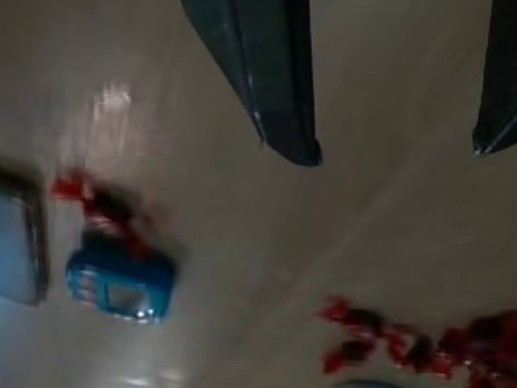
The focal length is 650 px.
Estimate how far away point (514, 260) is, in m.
0.296
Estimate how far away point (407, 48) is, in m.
0.197
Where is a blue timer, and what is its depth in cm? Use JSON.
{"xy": [129, 287], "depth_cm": 35.9}
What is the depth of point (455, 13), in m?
0.182
